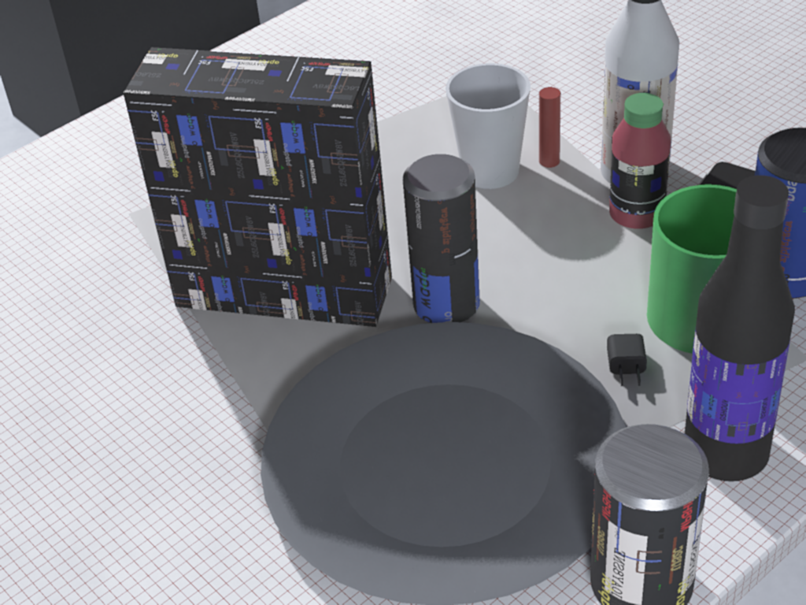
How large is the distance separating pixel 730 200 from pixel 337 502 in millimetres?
370

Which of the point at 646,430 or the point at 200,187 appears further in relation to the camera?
the point at 200,187

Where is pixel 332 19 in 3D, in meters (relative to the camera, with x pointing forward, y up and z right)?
(1.425, 0.292, -0.073)

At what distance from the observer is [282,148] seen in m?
0.981

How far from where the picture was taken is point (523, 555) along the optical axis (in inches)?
35.55

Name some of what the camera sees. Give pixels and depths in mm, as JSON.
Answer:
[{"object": "cylinder", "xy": [549, 127], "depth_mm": 1189}, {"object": "box", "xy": [264, 182], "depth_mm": 1006}]

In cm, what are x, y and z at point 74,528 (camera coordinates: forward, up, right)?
(96.0, -15.7, -22.8)

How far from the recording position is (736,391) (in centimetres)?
89.1

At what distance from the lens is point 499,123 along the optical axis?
45.13 inches

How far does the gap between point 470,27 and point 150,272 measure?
17.59 inches

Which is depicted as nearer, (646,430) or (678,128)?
(646,430)

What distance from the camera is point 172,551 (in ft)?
3.084

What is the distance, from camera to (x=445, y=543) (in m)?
0.924

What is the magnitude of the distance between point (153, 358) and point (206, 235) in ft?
0.349

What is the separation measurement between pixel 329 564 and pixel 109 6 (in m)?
1.772

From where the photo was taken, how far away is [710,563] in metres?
0.903

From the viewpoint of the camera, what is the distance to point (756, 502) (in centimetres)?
93.7

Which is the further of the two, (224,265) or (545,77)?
(545,77)
